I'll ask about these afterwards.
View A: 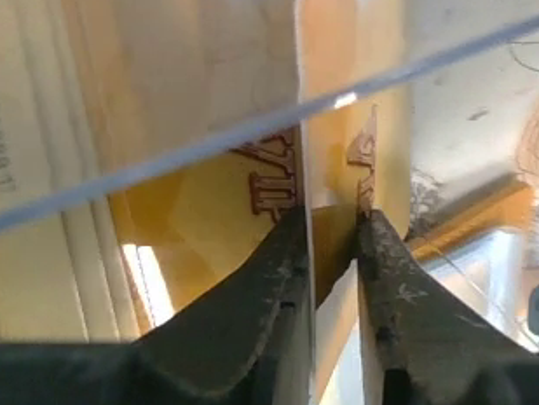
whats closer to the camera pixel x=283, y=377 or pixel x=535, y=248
Pixel x=283, y=377
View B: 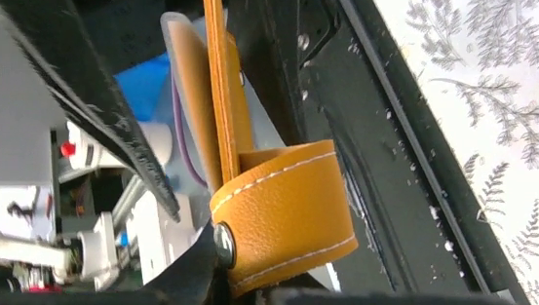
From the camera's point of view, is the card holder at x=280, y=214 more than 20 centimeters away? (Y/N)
N
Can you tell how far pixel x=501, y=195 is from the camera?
About 28.4 centimeters
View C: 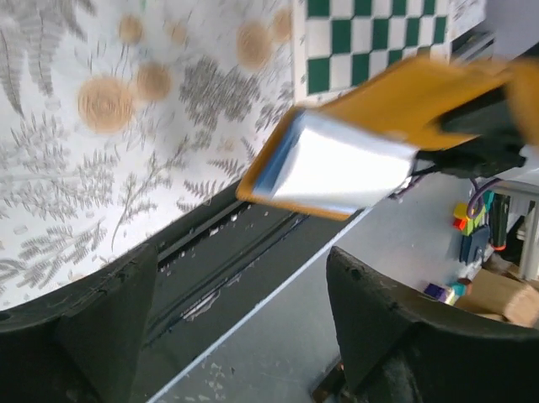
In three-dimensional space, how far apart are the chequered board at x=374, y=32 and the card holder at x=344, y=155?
About 29.2 centimeters
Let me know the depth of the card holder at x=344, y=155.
About 22.2 centimeters
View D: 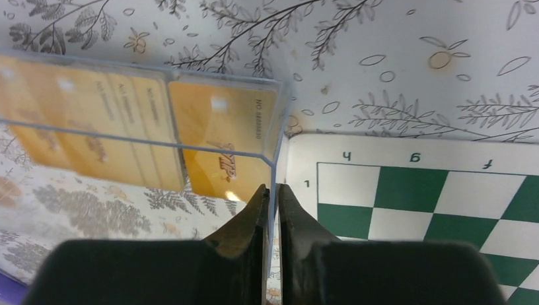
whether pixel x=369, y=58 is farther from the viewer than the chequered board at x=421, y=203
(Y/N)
N
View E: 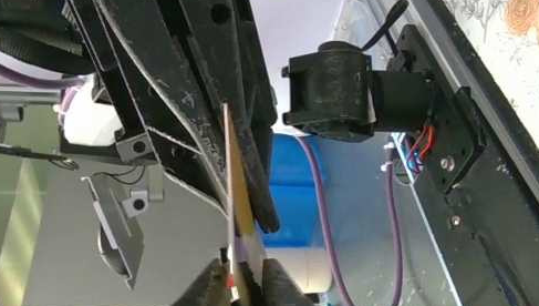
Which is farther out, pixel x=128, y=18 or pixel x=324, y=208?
Pixel x=324, y=208
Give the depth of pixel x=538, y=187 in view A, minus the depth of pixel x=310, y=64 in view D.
6.6 centimeters
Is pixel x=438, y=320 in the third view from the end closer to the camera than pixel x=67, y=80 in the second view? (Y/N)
Y
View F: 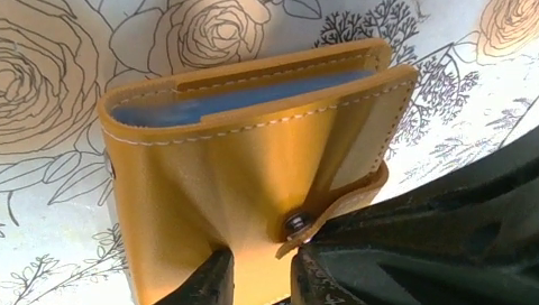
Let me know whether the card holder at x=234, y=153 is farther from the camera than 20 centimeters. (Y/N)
N
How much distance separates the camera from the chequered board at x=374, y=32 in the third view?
About 44.2 centimeters
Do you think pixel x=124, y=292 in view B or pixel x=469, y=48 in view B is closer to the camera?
Pixel x=124, y=292 in view B
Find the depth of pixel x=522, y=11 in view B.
About 27.9 centimeters
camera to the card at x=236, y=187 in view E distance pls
About 13.4 centimeters
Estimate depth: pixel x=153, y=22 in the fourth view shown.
About 14.5 centimeters
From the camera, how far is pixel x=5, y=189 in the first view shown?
About 11.4 centimeters
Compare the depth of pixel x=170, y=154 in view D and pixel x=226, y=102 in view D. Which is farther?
Pixel x=170, y=154 in view D
